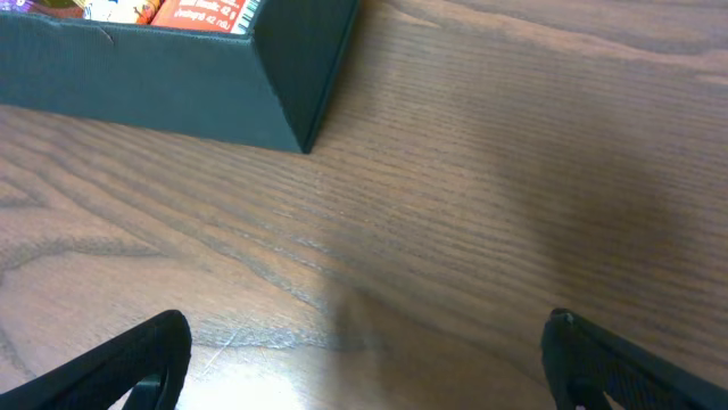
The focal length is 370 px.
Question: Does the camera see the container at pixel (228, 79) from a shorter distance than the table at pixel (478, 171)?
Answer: Yes.

